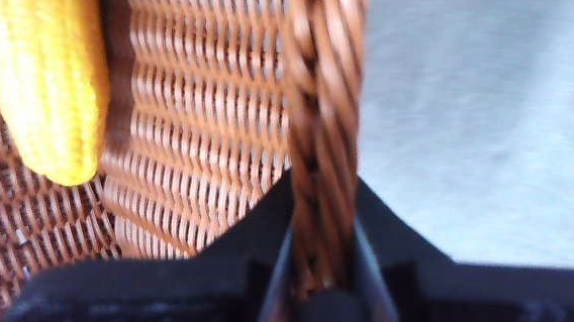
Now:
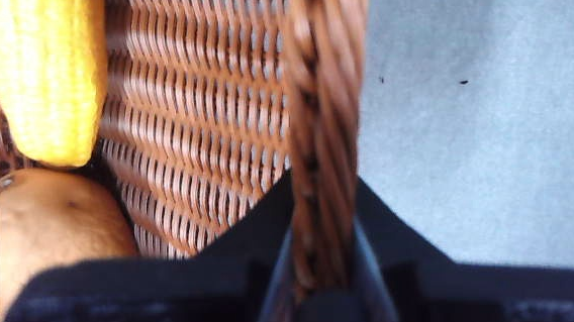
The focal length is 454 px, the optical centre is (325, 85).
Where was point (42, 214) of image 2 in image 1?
hidden
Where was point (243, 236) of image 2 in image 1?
on the gripper
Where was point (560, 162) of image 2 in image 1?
out of view
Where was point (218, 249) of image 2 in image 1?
on the gripper
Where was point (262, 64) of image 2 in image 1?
moved
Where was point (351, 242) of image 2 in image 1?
on the gripper
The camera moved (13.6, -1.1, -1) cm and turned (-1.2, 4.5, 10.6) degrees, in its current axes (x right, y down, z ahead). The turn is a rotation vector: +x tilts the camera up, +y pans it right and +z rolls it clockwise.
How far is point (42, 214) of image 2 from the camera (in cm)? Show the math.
Match in image 1: hidden, so can't triangulate
Depth by eye ~ 19.0 cm
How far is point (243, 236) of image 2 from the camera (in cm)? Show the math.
Match in image 1: it moves with the camera, so can't triangulate
Depth by eye ~ 8.7 cm
